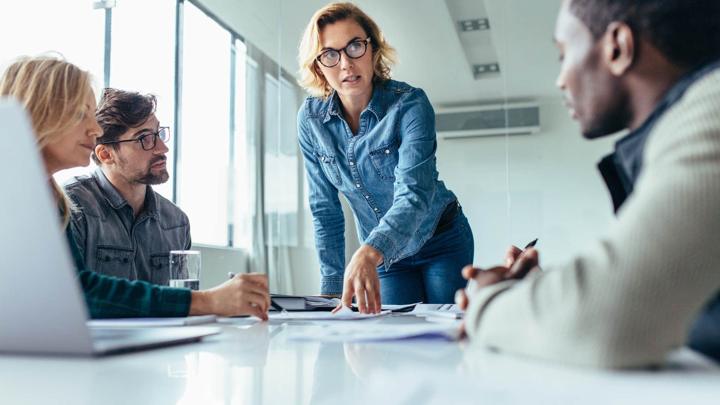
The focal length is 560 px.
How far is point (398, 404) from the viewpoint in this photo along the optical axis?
1.13ft

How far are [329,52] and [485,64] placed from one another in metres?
2.63

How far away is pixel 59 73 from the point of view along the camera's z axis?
1.18 m

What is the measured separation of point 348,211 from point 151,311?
4.44 meters

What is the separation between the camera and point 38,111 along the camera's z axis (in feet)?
3.69

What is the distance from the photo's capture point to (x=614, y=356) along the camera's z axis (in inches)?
15.9

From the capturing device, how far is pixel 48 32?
116 inches

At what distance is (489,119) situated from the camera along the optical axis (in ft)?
13.5

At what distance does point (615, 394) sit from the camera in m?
0.34

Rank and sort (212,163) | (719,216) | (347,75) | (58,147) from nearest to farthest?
(719,216) → (58,147) → (347,75) → (212,163)

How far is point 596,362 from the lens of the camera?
41 cm

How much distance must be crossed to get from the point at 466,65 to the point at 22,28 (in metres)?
2.82

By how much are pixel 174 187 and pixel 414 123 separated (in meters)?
2.76

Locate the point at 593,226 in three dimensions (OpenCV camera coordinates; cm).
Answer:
(160, 16, 385)

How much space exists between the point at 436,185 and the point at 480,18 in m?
2.64

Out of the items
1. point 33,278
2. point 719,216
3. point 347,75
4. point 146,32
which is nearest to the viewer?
point 719,216

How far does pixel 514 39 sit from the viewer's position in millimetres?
3977

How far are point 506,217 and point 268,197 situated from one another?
80.8 inches

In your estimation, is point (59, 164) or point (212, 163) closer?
point (59, 164)

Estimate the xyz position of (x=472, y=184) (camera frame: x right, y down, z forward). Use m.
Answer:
(0.83, -0.13, 4.13)

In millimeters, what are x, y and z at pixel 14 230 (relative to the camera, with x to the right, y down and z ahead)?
(-270, 22, 438)

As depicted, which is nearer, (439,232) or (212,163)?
(439,232)
